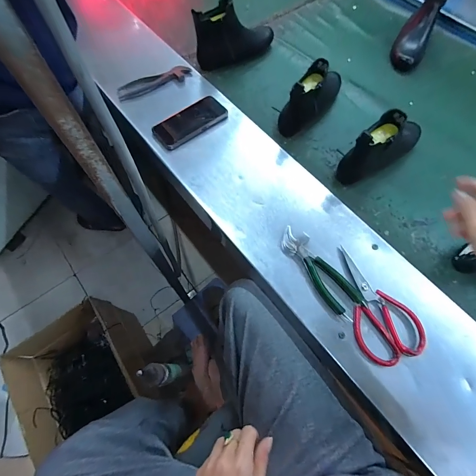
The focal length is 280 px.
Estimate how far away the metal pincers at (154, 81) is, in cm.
70.0
